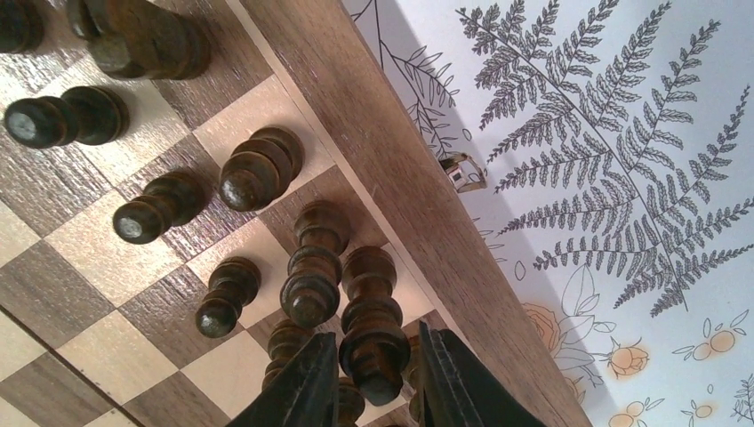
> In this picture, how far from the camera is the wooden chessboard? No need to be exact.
roughly 129 mm
